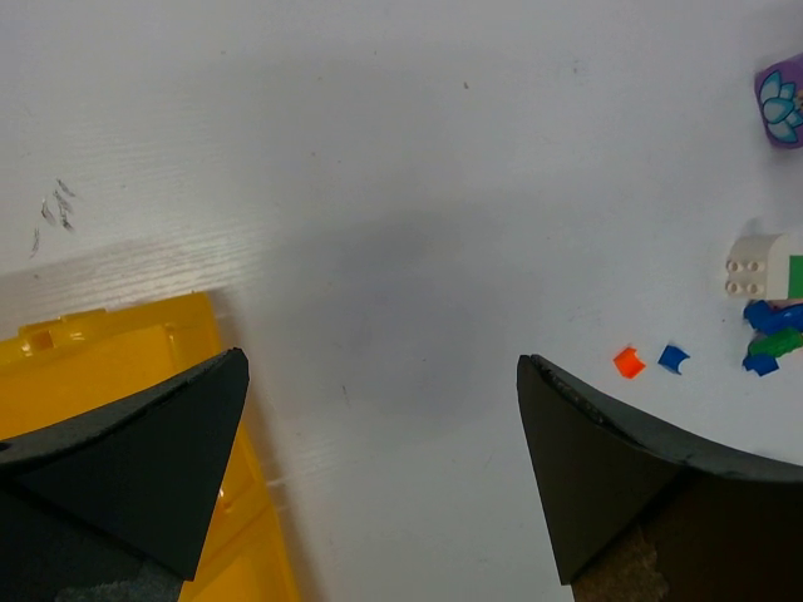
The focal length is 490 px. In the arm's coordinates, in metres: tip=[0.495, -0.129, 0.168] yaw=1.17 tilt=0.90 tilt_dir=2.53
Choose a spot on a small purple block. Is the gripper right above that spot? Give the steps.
Small purple block: at (779, 84)
Going straight down, the gripper lands at: (328, 330)
Error right in the image ≈ 0.323 m
Error up in the image ≈ 0.177 m
Image right, in the arm's axes = (cos(yaw), sin(yaw)) = (cos(1.17), sin(1.17)) = (0.390, 0.921)
Image up, in the arm's axes = (-sin(yaw), cos(yaw)) = (-0.921, 0.390)
Move = error right × image right + error up × image up = 0.323 × (0.390, 0.921) + 0.177 × (-0.921, 0.390) = (-0.037, 0.367) m
Target = tip + move = (0.495, -0.129) + (-0.037, 0.367) = (0.458, 0.238) m
Length of the move = √((-0.037)² + 0.367²) = 0.369 m
Lined up (within 0.02 m)? 0.369 ≥ 0.02, so no
